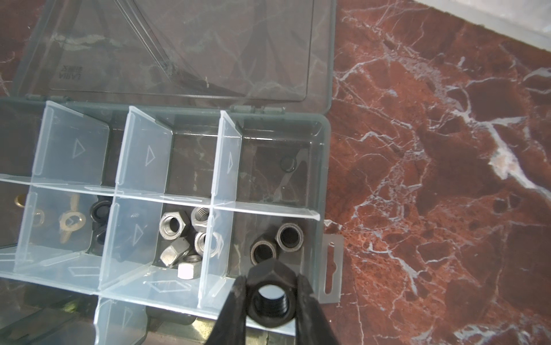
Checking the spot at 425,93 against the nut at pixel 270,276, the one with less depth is the nut at pixel 270,276.
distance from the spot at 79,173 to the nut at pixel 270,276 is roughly 20.7 cm
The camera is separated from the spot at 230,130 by 15.3 cm.
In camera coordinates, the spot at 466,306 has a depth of 15.9 cm.
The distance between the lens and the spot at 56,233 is 16.7 cm.
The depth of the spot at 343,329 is 16.8 cm.
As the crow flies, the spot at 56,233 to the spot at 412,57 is 35.3 cm.
